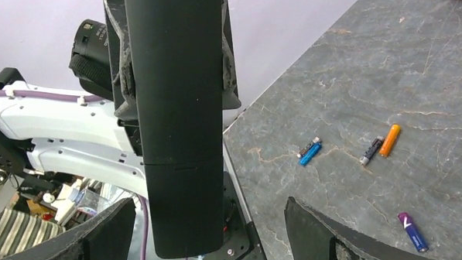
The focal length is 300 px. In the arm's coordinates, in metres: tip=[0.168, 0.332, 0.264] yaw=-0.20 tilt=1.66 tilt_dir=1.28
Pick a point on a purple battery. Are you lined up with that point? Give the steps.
Purple battery: pixel (411, 228)
Going straight down, the gripper lands at: (208, 203)
Error right in the picture ≈ 0.051 m
Error up in the picture ≈ 0.081 m, after correcting for the viewing angle (in raw pixels, the point is below the landing spot)
Picture right, in the arm's axes = (cos(yaw), sin(yaw)) = (cos(-0.20), sin(-0.20)) = (0.980, -0.199)
Picture up, in the arm's axes = (-sin(yaw), cos(yaw)) = (0.199, 0.980)
Move = error right × picture right + error up × picture up = 0.051 × (0.980, -0.199) + 0.081 × (0.199, 0.980) = (0.066, 0.069) m
Goal = tip + move = (0.168, 0.332) + (0.066, 0.069) = (0.234, 0.401) m
Length of the move = √(0.066² + 0.069²) = 0.095 m
Lined up (within 0.02 m)? 0.095 ≥ 0.02, so no
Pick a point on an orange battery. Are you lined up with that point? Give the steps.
Orange battery: pixel (395, 128)
Going straight down, the gripper lands at: (208, 203)
Error right in the picture ≈ 0.095 m
Error up in the picture ≈ 0.208 m
Picture right, in the arm's axes = (cos(yaw), sin(yaw)) = (cos(-0.20), sin(-0.20)) = (0.980, -0.199)
Picture up, in the arm's axes = (-sin(yaw), cos(yaw)) = (0.199, 0.980)
Move = error right × picture right + error up × picture up = 0.095 × (0.980, -0.199) + 0.208 × (0.199, 0.980) = (0.134, 0.185) m
Goal = tip + move = (0.168, 0.332) + (0.134, 0.185) = (0.302, 0.517) m
Length of the move = √(0.134² + 0.185²) = 0.228 m
Lined up (within 0.02 m)? 0.228 ≥ 0.02, so no
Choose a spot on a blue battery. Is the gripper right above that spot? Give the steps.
Blue battery: pixel (316, 147)
Going straight down, the gripper lands at: (208, 203)
Error right in the picture ≈ -0.007 m, after correcting for the viewing angle (in raw pixels, the point is right of the landing spot)
Error up in the picture ≈ 0.259 m
Picture right, in the arm's axes = (cos(yaw), sin(yaw)) = (cos(-0.20), sin(-0.20)) = (0.980, -0.199)
Picture up, in the arm's axes = (-sin(yaw), cos(yaw)) = (0.199, 0.980)
Move = error right × picture right + error up × picture up = -0.007 × (0.980, -0.199) + 0.259 × (0.199, 0.980) = (0.045, 0.255) m
Goal = tip + move = (0.168, 0.332) + (0.045, 0.255) = (0.213, 0.587) m
Length of the move = √(0.045² + 0.255²) = 0.259 m
Lined up (within 0.02 m)? 0.259 ≥ 0.02, so no
